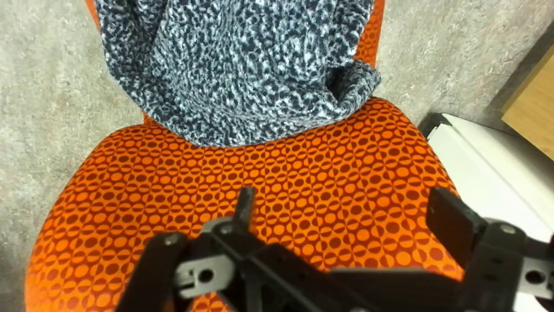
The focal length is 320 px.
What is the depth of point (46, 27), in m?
1.056
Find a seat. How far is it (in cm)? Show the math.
Position in the image: (343, 178)
Edge pixels: (45, 221), (452, 183)
Span in pixels = √((452 − 45)² + (221 − 183)²) = 409 px
True span ≈ 46.4 cm
Depth = focal length × true span / span in pixels = 320 × 46.4 / 409 = 36.3 cm
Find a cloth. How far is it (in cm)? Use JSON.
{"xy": [237, 69], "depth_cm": 36.9}
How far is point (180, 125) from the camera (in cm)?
45.7
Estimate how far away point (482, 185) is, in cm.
88.6
